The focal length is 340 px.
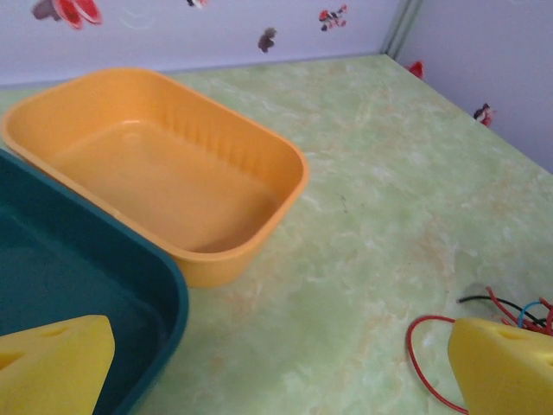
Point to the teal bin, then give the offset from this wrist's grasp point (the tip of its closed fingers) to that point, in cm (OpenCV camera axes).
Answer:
(78, 285), offset (-15.1, 3.0, 15.9)

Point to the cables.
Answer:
[413,355]

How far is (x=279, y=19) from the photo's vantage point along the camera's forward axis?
56.0 cm

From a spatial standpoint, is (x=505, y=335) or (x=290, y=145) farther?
(x=290, y=145)

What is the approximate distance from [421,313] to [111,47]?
49.7cm

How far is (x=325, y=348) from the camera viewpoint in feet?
0.87

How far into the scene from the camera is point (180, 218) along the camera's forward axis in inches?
12.45

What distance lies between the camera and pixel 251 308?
10.87 inches

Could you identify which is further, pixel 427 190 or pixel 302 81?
pixel 302 81

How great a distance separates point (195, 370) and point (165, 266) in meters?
0.08

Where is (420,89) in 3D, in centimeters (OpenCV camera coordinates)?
(26.2, -21.5, 61.6)

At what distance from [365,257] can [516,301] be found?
0.514ft

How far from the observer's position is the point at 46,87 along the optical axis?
1.385ft

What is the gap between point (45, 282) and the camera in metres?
0.25

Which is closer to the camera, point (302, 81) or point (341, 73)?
point (302, 81)

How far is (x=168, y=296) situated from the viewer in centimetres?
22.5

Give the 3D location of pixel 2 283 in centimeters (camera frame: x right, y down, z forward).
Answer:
(-20.1, 5.5, 24.6)

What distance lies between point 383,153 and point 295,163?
19.1 cm

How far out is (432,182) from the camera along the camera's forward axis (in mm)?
436
